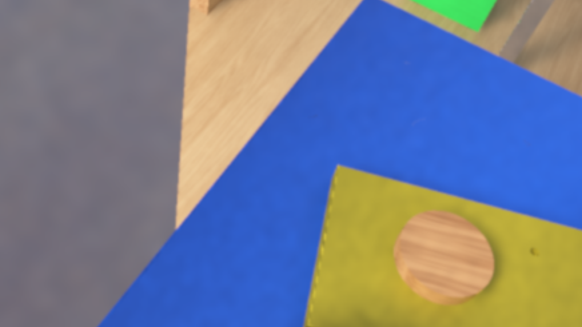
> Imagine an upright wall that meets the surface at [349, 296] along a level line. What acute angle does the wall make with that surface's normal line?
around 0°
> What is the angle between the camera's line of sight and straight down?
around 37°
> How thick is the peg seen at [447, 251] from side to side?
around 43 millimeters
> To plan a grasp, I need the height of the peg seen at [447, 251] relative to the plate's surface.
around 9 millimeters
